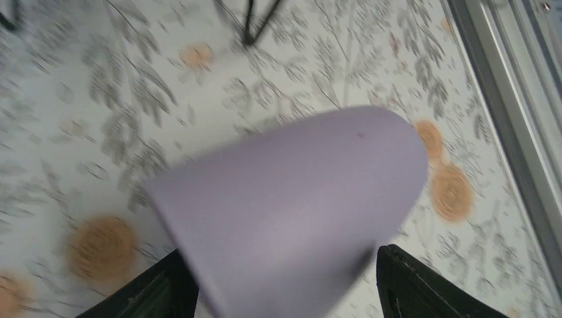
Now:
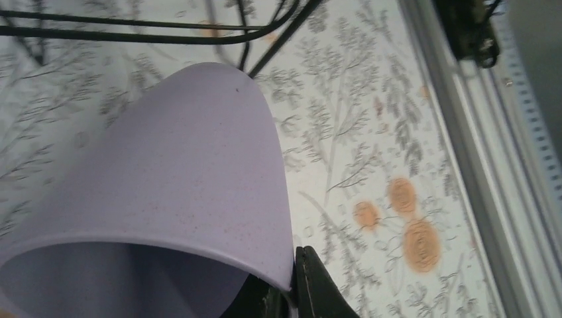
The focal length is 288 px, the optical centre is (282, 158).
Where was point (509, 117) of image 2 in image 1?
[547, 49]
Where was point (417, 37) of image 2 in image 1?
out of view
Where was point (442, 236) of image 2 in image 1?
[473, 182]
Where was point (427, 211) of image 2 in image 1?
[456, 156]
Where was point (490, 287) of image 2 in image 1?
[530, 236]
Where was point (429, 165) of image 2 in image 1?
[455, 106]
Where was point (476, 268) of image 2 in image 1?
[513, 216]
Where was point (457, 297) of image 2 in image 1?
[493, 247]
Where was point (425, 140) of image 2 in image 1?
[450, 78]
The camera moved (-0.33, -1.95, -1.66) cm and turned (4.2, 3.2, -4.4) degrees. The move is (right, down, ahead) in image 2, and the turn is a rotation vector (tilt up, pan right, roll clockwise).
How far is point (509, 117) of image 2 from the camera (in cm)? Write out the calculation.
Match in image 1: (547, 49)
Lens distortion: small
Without the rotation = (547, 49) rotated by (-4.2, -3.2, 4.4) degrees = (520, 95)
Disparity in y = 95 - 117 = -22 px
Pixels from centre = 95 - 158 = -63 px
Depth = (focal length * move down - pixels from centre * move ahead) / disparity = (288 * (-1.95) - (-63) * (-1.66)) / (-22) = (-561.6 - 104.58) / (-22) = -666.18 / (-22) = 30.3 cm
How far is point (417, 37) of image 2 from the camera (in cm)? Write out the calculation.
Match in image 1: out of view, so can't triangulate
Estimated depth ≈ 27.5 cm
